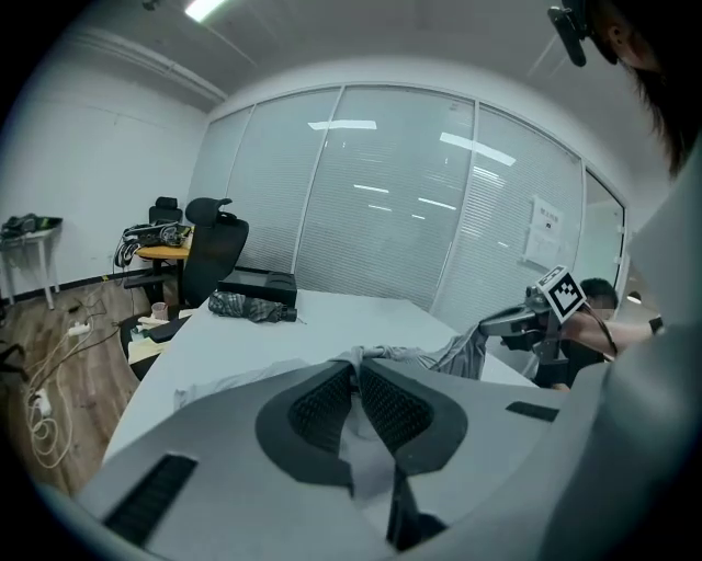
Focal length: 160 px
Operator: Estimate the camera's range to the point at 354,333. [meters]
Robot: 0.500 m
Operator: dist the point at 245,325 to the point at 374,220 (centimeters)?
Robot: 96.7 cm
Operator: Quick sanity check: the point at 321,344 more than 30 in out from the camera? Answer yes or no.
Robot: No
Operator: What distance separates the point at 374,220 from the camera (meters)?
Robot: 1.075 m
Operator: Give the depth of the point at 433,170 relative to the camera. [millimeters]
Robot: 911 mm
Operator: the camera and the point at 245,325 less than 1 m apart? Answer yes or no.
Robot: Yes
